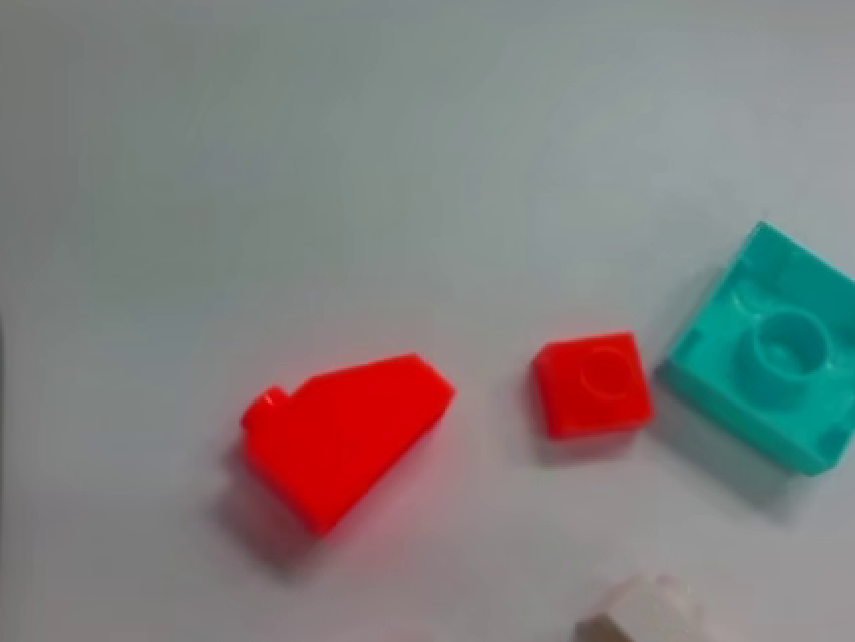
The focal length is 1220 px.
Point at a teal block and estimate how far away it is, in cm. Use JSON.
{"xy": [781, 349], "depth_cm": 21.8}
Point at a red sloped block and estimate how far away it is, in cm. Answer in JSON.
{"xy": [347, 435], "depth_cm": 20.2}
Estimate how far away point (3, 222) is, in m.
0.229
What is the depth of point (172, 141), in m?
0.235
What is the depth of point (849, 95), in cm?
24.2
